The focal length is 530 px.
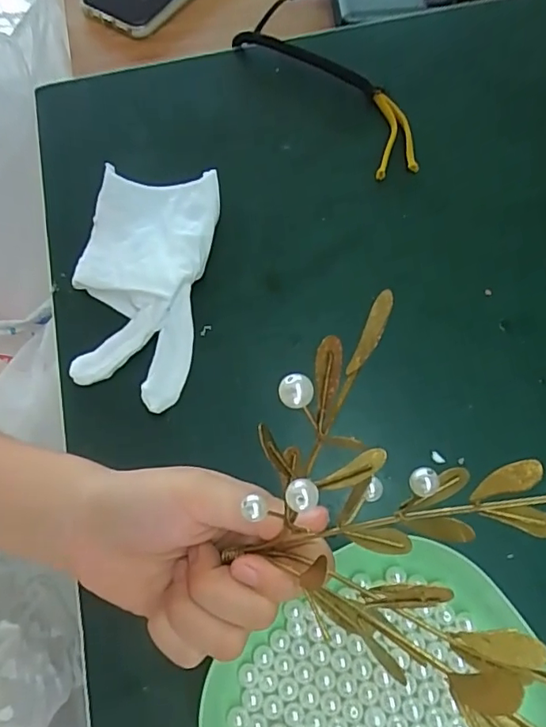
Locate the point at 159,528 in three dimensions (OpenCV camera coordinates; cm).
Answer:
(-4.5, 6.6, 21.3)

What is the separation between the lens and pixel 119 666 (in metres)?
0.25

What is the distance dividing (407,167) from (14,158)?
0.36 m

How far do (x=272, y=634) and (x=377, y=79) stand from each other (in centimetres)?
40.1

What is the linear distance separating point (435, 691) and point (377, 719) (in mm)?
29

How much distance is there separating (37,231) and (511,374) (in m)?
0.45

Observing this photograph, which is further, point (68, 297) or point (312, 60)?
point (312, 60)

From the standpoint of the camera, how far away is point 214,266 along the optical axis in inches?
13.28

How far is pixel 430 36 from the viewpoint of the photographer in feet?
1.40

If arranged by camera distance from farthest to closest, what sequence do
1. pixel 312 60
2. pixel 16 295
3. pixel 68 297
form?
pixel 16 295 → pixel 312 60 → pixel 68 297

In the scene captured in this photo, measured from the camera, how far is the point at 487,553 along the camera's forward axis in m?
0.27

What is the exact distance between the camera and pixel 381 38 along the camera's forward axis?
0.42 metres

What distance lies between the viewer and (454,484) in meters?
0.20

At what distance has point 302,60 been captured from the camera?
15.99 inches

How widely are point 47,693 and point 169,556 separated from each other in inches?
7.26

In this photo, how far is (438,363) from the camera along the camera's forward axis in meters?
0.31

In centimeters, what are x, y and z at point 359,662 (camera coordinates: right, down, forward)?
(4.0, 13.8, 24.4)

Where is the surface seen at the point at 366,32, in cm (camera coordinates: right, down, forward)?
(7.5, -26.4, 42.4)

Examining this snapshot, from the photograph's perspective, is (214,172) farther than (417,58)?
No

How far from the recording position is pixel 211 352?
320 mm

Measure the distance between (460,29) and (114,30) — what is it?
0.30 m

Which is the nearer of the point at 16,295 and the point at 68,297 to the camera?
the point at 68,297

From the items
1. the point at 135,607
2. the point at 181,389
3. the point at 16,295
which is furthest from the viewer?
the point at 16,295
